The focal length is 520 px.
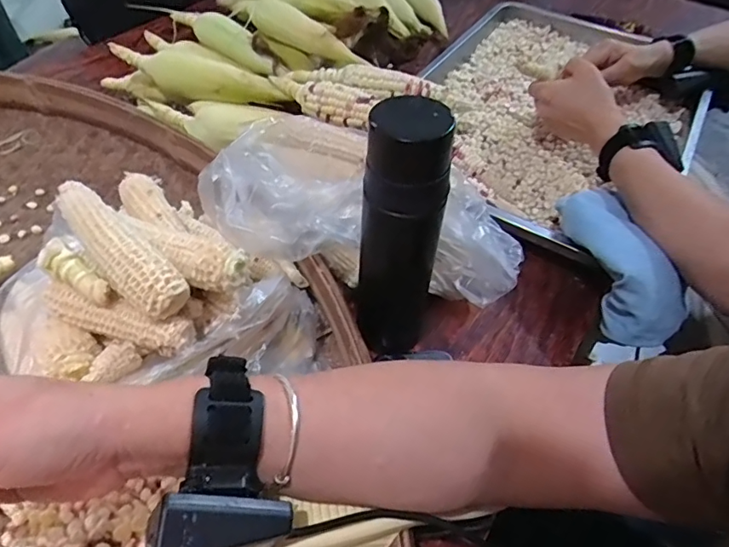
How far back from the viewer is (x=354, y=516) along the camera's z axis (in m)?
0.31

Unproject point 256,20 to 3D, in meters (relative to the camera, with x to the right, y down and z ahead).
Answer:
(-0.169, -0.396, 0.809)

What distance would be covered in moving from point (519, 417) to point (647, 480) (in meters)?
0.07

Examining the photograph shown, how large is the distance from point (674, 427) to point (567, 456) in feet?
0.20

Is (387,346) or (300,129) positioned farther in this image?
(300,129)

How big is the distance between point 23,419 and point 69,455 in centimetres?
2.6

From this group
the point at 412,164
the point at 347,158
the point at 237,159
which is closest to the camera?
the point at 412,164

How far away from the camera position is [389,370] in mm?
330

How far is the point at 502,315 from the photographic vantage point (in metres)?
0.55

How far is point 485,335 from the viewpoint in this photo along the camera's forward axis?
1.752 feet

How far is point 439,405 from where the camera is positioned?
313mm

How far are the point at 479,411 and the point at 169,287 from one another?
0.22 m

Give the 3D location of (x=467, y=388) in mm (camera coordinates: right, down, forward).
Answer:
(66, 73, 328)

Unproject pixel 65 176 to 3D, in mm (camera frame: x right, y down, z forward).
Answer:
(-380, -123, 655)

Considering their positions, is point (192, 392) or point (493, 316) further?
point (493, 316)

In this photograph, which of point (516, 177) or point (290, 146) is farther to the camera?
point (516, 177)

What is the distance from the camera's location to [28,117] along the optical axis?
2.235 feet

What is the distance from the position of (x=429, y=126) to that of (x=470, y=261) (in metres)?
0.17

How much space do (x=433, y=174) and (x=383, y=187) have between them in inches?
1.43

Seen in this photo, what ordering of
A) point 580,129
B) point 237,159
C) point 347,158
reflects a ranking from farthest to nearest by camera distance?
point 580,129 > point 347,158 > point 237,159

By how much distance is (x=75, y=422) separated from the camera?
0.24m

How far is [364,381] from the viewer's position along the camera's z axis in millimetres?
313

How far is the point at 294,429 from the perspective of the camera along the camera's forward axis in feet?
0.93
